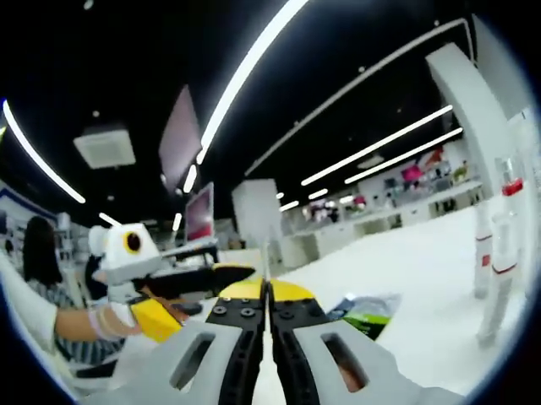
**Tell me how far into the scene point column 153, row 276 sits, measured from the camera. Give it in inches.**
6.4 in.

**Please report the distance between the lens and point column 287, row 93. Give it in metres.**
2.270 m.

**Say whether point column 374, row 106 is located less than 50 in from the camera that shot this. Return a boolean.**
False

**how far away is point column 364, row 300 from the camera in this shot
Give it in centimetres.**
24.8 cm.

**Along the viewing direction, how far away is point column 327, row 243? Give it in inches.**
104.2 in.

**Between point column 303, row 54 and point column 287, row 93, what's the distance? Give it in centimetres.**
71.0 cm.

